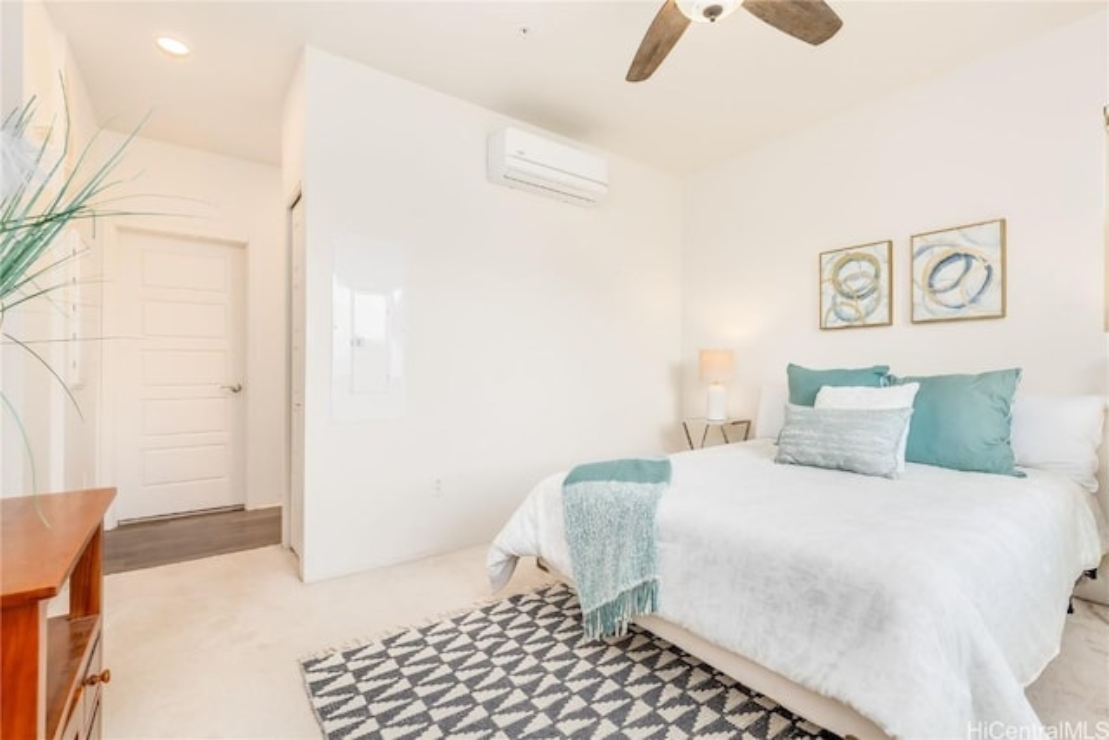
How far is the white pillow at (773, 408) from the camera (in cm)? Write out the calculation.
Opposite edges: (777, 381), (766, 439)
Physical size ≈ 36.4 cm
Size in the image = √((777 - 766)² + (439 - 381)²) = 59 px
Focal length ≈ 530 px
Depth = focal length · physical size / size in the image = 530 · 36.4 / 59 = 327.0 cm
